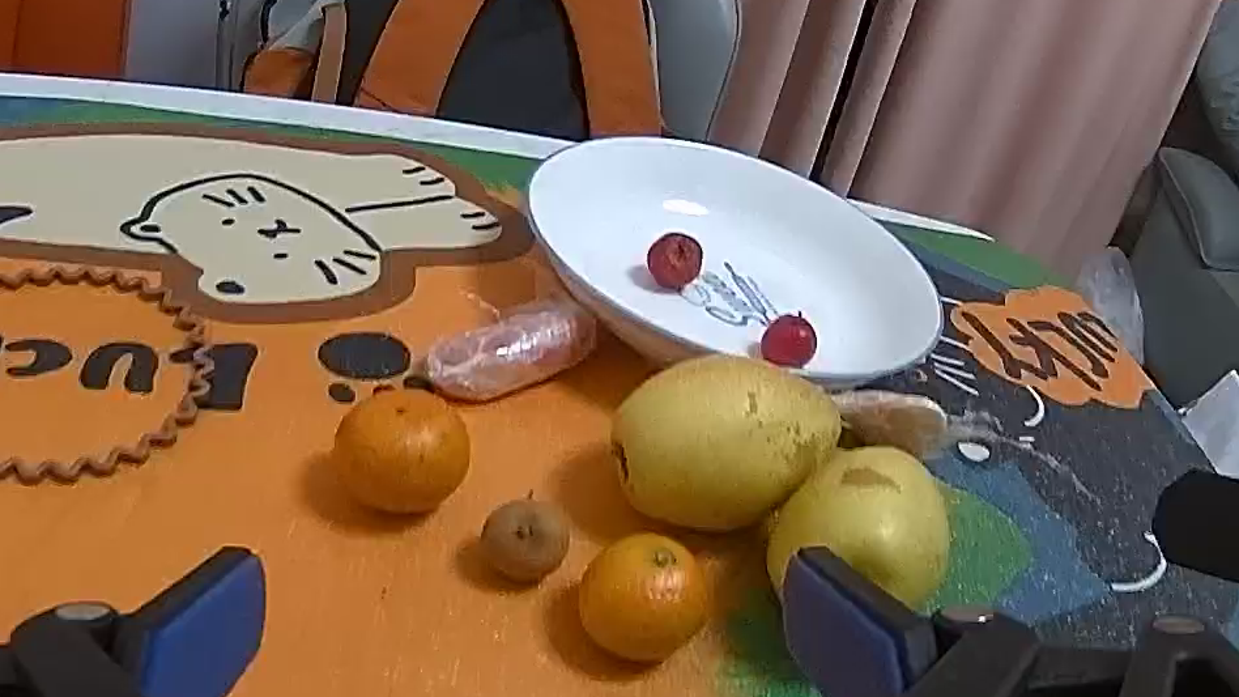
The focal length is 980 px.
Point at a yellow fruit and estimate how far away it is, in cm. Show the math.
Position in the image: (716, 441)
Edge pixels: (638, 510), (788, 372)
Apparent span = √((788 - 638)² + (510 - 372)²) = 204 px
Actual span ≈ 7.0 cm
Depth = focal length × actual span / apparent span = 980 × 7.0 / 204 = 33.6 cm
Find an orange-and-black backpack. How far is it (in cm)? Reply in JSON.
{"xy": [527, 28], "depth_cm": 80.3}
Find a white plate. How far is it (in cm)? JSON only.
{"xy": [782, 241], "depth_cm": 51.4}
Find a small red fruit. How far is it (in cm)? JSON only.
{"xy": [672, 258], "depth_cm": 45.6}
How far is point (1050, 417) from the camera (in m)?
0.455
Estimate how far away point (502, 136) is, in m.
0.584
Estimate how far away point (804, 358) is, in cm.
42.3
